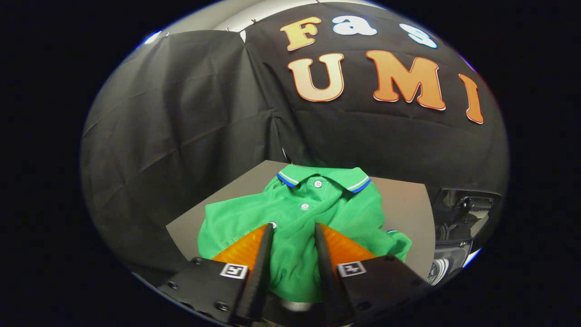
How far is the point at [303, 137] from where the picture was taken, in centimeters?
roughly 97.3 cm
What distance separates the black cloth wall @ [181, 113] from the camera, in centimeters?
roughly 52.0 cm
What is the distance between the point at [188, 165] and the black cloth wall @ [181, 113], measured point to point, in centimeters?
roughly 30.6 cm
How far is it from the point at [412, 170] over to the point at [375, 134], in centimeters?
roughly 30.7 cm
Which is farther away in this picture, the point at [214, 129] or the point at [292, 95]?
the point at [292, 95]
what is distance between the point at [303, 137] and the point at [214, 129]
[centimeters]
roughly 56.7 cm
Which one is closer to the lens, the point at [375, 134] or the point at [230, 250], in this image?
the point at [230, 250]
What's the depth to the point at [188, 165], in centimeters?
roughly 61.4 cm
